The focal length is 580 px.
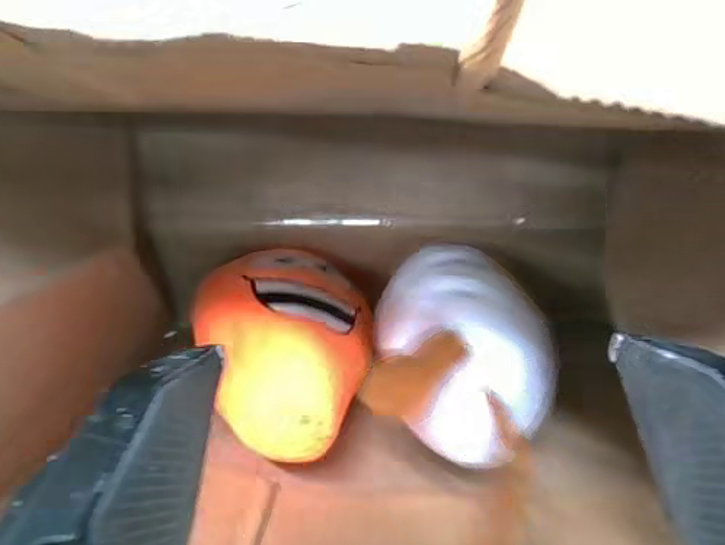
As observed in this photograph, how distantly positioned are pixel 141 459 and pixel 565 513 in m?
0.134

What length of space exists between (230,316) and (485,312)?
84 millimetres

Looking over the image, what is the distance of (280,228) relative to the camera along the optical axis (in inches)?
9.47

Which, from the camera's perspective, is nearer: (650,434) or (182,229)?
(650,434)

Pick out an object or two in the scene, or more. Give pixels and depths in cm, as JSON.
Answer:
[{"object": "orange carrot", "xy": [284, 373], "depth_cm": 18.1}, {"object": "white egg-shaped toy", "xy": [482, 343], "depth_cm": 18.1}]

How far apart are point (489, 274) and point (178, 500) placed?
0.151 metres

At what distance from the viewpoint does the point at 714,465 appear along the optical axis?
0.249 feet

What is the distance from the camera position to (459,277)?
7.94 inches

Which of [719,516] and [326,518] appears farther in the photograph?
[326,518]

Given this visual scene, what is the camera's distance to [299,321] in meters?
0.188

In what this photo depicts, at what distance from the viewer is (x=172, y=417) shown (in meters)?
0.077

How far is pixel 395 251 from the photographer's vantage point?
241 millimetres

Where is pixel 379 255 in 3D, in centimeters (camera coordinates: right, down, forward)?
(0.7, -0.7, 24.3)

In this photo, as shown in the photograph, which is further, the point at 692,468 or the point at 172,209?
the point at 172,209

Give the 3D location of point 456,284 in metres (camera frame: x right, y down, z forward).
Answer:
(0.032, 0.004, 0.198)

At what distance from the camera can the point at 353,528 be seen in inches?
6.50

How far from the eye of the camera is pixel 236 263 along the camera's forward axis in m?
0.216

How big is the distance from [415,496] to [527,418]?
4.3 cm
